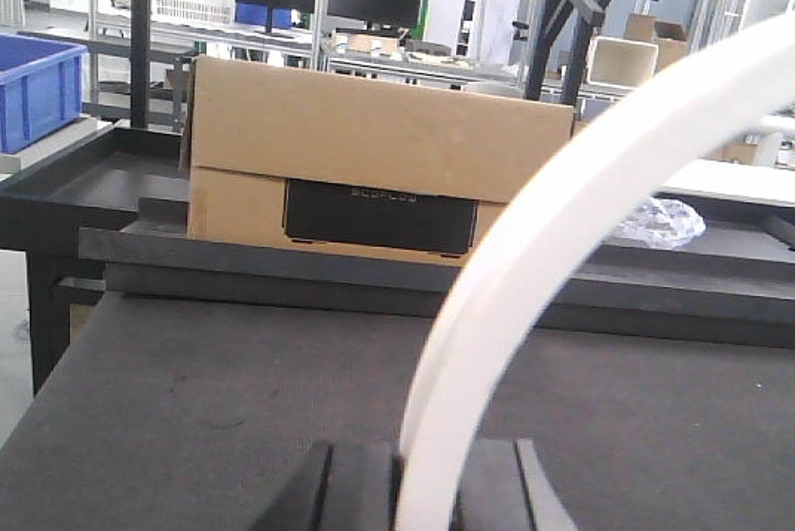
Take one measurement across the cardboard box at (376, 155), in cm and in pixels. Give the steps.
Real size ≈ 20.6 cm
Opposite edges: (364, 254), (385, 84)
Size in the image = √((385 − 364)² + (254 − 84)²) = 171 px
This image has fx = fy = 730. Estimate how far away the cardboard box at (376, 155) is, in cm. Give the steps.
Distance from the camera = focal length × real size ÷ size in the image = 730 × 20.6 ÷ 171 = 87.9 cm
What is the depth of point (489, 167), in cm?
90.5
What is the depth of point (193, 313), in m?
0.87
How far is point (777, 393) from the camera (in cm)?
89.7
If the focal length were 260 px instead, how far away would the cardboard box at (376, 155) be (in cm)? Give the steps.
Distance from the camera = focal length × real size ÷ size in the image = 260 × 20.6 ÷ 171 = 31.3 cm
